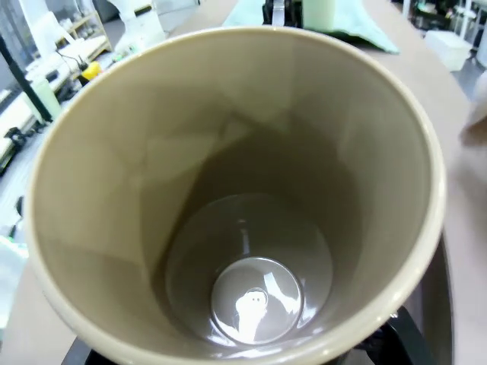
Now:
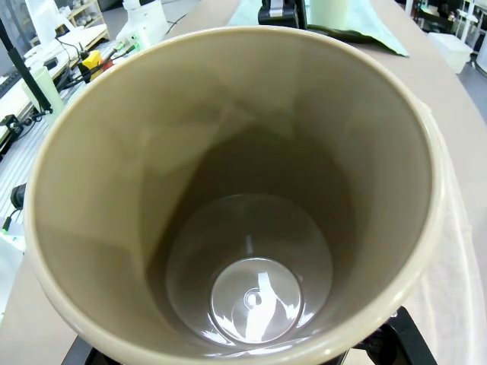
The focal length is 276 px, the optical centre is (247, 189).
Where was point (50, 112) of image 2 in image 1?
[50, 123]
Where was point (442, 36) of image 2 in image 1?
[440, 34]
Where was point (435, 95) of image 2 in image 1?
[425, 89]
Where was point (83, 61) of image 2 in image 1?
[82, 73]
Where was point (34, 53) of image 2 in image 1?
[36, 66]
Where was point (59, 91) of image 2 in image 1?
[60, 103]
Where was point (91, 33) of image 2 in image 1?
[92, 45]
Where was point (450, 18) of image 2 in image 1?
[448, 15]
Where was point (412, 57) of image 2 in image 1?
[402, 54]
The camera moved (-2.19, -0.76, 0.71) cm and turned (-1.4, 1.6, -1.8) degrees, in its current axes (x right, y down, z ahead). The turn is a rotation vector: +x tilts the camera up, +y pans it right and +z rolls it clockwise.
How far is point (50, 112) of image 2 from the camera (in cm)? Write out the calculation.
In image 1: (50, 123)
Lens distortion: too large to triangulate
Depth ≈ 55.6 cm
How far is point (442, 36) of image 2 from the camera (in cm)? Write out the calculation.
In image 1: (440, 34)
Lens distortion: too large to triangulate
Depth ≈ 172.3 cm
